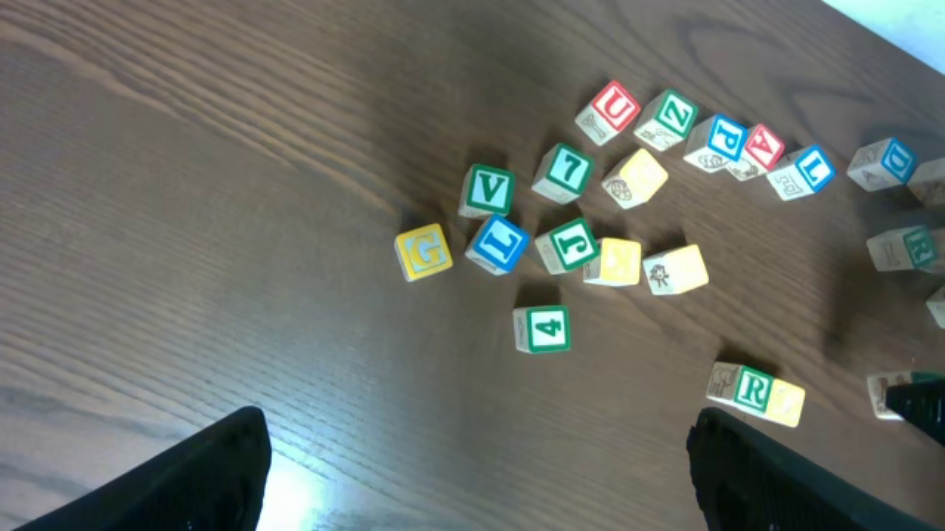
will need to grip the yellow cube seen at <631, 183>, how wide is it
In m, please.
0.04

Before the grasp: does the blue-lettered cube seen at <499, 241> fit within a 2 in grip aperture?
yes

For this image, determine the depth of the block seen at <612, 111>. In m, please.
0.35

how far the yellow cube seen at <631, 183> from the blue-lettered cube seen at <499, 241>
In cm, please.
11

